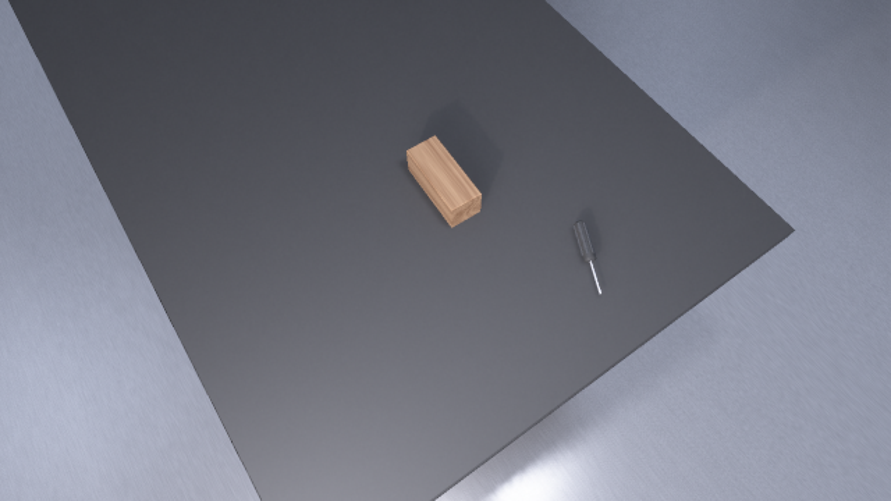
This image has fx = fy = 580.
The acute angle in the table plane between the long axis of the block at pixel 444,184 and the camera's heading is 31°.
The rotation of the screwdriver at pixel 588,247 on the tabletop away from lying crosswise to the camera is 80°.
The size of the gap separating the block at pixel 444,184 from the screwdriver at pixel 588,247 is 14.3 cm.
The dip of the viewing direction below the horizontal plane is 64°.
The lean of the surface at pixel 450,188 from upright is 90°.
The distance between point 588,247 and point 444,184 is 23.2 cm.
